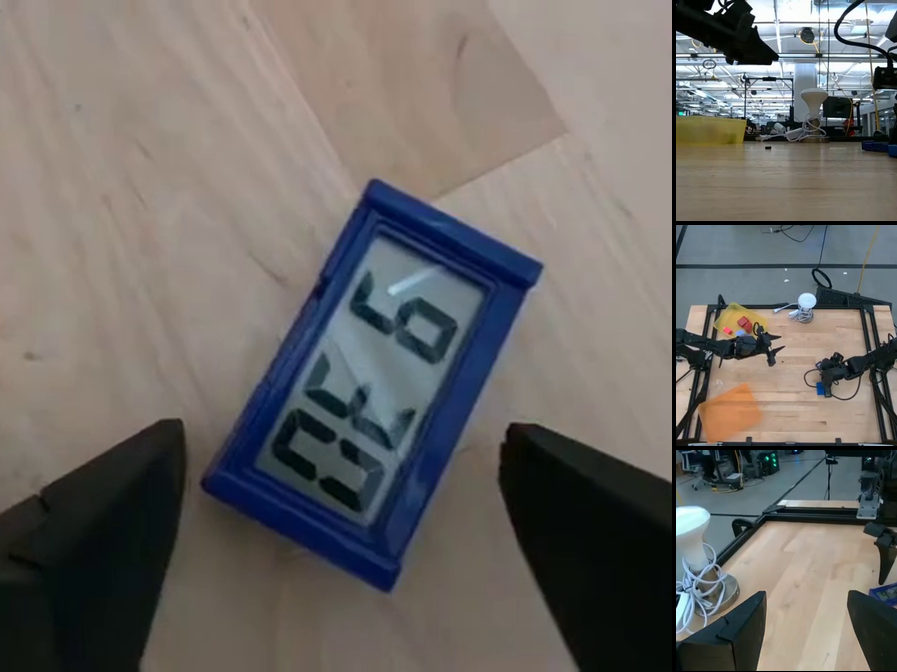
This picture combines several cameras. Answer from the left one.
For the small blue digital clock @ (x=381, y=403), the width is 34 mm.
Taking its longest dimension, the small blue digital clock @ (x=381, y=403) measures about 61 mm.
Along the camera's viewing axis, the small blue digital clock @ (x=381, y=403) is 104 mm out.
